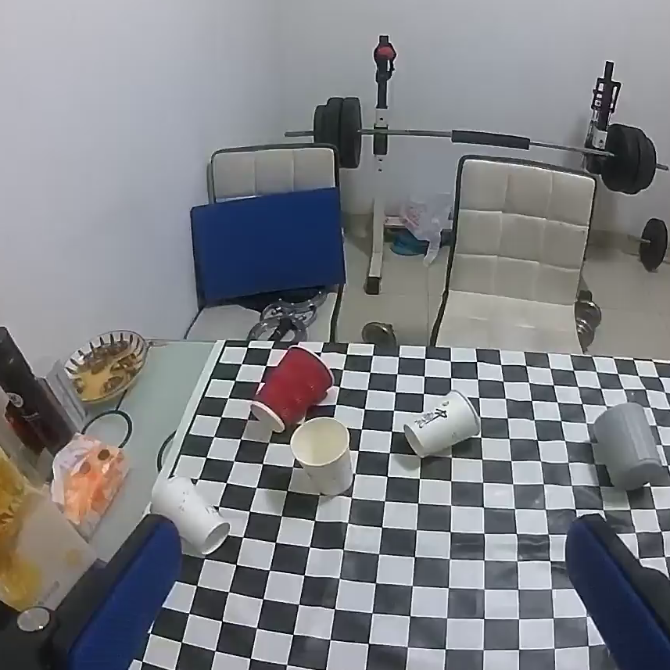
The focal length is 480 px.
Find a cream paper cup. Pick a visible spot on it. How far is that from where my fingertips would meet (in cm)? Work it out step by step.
Where the fingertips would meet: pixel (366, 499), depth: about 13.1 cm
Cream paper cup: pixel (322, 456), depth: about 66.4 cm
Forward = object depth - fingertip depth = 66.4 - 13.1 = 53.3 cm
Right of the fingertips: about -6.2 cm
Down from the fingertips: about 8.0 cm
Distance = sqrt(forward^2 + right^2 + down^2) = sqrt(53.3^2 + (-6.2)^2 + 8.0^2) = 54.3 cm
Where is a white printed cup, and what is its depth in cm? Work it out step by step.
Location: (441, 424)
Edge pixels: (409, 443), (474, 408)
Apparent span = sqrt((474 - 409)^2 + (443 - 408)^2) = 74 px
Actual span: about 11.1 cm
Depth = focal length * actual span / apparent span = 480 * 11.1 / 74 = 72.0 cm
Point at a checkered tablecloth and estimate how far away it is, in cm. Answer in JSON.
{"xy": [407, 628], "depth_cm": 53.0}
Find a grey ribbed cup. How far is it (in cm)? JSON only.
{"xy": [630, 449], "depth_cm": 64.2}
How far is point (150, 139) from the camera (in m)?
1.096
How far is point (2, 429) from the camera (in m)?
0.621
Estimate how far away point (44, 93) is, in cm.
63.2
